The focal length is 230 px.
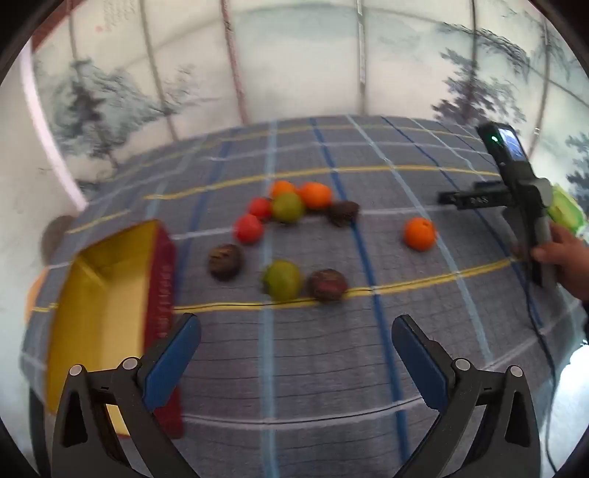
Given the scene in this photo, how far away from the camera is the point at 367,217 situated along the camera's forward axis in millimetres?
332

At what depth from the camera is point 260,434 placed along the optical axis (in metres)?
0.140

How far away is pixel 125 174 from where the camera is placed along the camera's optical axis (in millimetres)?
647

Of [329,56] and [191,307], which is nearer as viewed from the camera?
[191,307]

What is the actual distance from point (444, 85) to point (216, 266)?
1.113 m

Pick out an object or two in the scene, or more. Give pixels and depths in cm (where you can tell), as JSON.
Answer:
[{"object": "lone orange", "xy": [420, 234], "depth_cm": 25.4}, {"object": "green fruit", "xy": [288, 208], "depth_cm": 30.9}, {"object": "plaid cloth", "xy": [295, 368], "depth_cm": 18.4}, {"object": "black cable", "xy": [545, 348]}]

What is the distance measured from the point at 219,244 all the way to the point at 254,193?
0.434 ft

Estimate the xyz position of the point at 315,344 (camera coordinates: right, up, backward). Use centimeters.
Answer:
(1.9, -9.1, -20.0)

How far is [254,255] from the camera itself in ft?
1.006

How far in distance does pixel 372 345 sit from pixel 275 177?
1.177 feet

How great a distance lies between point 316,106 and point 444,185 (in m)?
0.676

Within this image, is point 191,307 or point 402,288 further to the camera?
point 191,307

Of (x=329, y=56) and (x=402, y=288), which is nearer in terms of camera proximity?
(x=402, y=288)

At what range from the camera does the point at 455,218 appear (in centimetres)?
30.0

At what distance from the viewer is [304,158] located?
1.574 ft

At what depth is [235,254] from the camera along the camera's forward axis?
26.7 cm

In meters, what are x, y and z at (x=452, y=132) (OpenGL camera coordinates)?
(0.574, 0.425, -0.595)

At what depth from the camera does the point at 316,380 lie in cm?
17.3
